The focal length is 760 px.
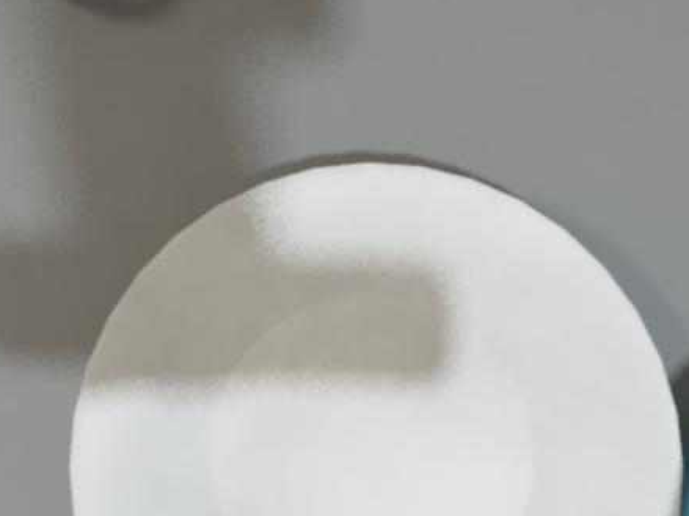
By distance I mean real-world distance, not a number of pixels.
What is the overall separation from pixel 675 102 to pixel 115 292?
215mm

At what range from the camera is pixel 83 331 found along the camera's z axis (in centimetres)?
27.8

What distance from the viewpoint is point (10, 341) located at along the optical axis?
27.8 cm

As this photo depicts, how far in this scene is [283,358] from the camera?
271 mm

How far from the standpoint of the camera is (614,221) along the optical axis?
0.275m

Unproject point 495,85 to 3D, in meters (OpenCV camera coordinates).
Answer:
(0.055, -0.063, 0.280)

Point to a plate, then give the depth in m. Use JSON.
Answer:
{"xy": [385, 424], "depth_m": 0.268}

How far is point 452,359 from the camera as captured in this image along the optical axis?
0.269 m

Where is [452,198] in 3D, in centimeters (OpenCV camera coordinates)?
(3.6, -2.0, 25.6)

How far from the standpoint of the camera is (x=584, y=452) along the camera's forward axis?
0.850 ft

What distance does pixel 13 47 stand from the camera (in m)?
0.286

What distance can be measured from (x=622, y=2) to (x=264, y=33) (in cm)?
13.1

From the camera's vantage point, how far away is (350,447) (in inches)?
10.55
